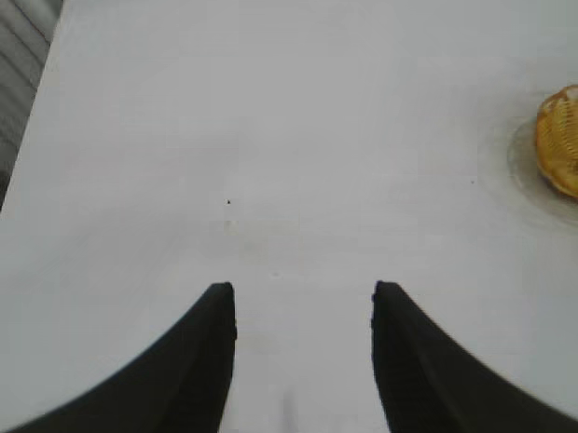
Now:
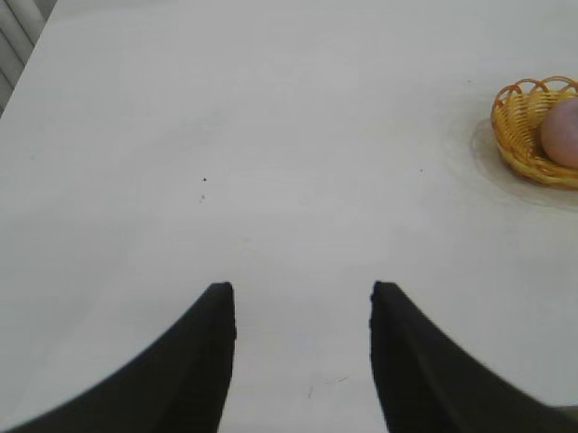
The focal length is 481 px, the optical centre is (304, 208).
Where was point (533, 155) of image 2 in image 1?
[576, 168]
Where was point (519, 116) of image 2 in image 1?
[564, 125]
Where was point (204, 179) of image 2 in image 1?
[228, 202]
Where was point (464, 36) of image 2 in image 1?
[508, 18]
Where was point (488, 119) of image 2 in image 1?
[529, 126]
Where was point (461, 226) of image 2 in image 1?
[493, 251]
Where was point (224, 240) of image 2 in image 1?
[249, 267]
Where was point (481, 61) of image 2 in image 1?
[525, 50]
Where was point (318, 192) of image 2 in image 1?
[344, 212]
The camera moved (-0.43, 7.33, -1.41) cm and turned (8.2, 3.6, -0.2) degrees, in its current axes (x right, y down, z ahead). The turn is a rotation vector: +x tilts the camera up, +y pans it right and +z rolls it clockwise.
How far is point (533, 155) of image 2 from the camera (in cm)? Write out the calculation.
Match in image 1: (576, 168)
Lens distortion: small
Corrected for the turn = (576, 168) rotated by (-8.2, -3.6, 0.2) degrees = (537, 238)
Disparity in y = 238 − 155 = 83 px
Pixels from centre = 238 − 208 = 30 px
Depth = (focal length × move down − pixels from centre × move ahead) ÷ disparity = (481 × 7.33 − 30 × (-1.41)) ÷ 83 = (3525.73 − (-42.3)) ÷ 83 = 3568.03 ÷ 83 = 43.0 cm
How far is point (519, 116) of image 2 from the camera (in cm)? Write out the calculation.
Match in image 1: (564, 125)
Lens distortion: small
Corrected for the turn = (564, 125) rotated by (-8.2, -3.6, 0.2) degrees = (523, 197)
Disparity in y = 197 − 116 = 81 px
Pixels from centre = 197 − 208 = -11 px
Depth = (focal length × move down − pixels from centre × move ahead) ÷ disparity = (481 × 7.33 − (-11) × (-1.41)) ÷ 81 = (3525.73 − 15.51) ÷ 81 = 3510.22 ÷ 81 = 43.3 cm
